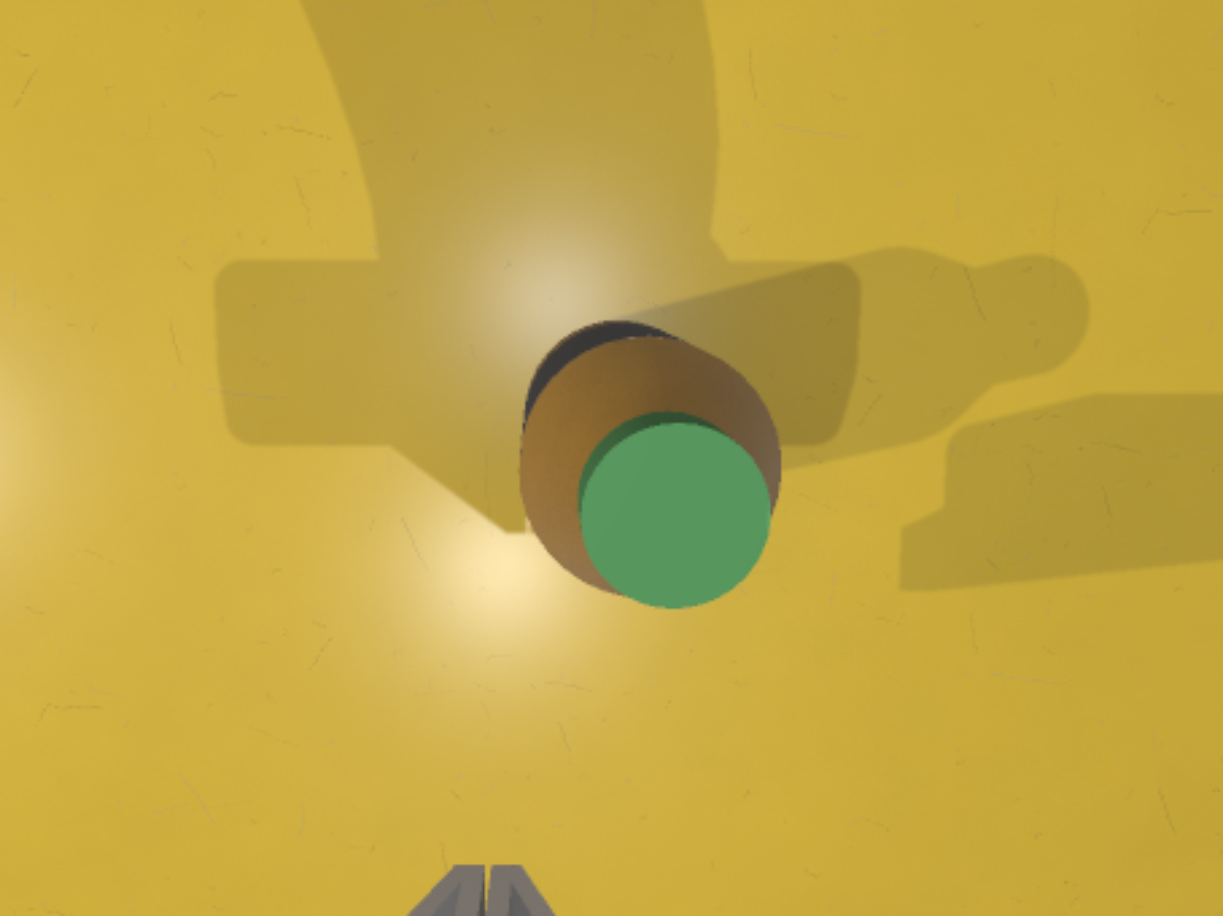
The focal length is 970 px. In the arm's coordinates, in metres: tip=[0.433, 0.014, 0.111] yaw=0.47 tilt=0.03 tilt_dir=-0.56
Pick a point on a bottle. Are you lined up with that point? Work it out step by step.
Bottle: at (650, 472)
Where the gripper would land: (510, 635)
Error right in the image ≈ 0.025 m
Error up in the image ≈ 0.070 m
Image right, in the arm's axes = (cos(yaw), sin(yaw)) = (cos(0.47), sin(0.47)) = (0.892, 0.453)
Image up, in the arm's axes = (-sin(yaw), cos(yaw)) = (-0.453, 0.892)
Move = error right × image right + error up × image up = 0.025 × (0.892, 0.453) + 0.070 × (-0.453, 0.892) = (-0.009, 0.074) m
Target = tip + move = (0.433, 0.014) + (-0.009, 0.074) = (0.424, 0.088) m
Distance to move = √((-0.009)² + 0.074²) = 0.075 m
Lined up (within 0.02 m)? 0.075 ≥ 0.02, so no
